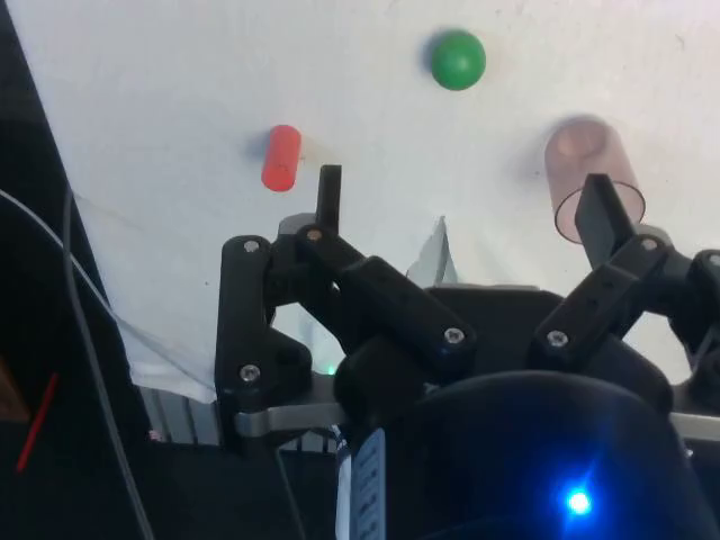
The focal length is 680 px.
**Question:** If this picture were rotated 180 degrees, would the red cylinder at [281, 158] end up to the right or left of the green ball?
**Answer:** Right.

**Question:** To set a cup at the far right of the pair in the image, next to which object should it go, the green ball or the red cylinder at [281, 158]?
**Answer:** The green ball.

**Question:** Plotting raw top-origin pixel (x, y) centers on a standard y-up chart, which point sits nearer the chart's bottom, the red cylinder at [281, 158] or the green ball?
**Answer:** The green ball.

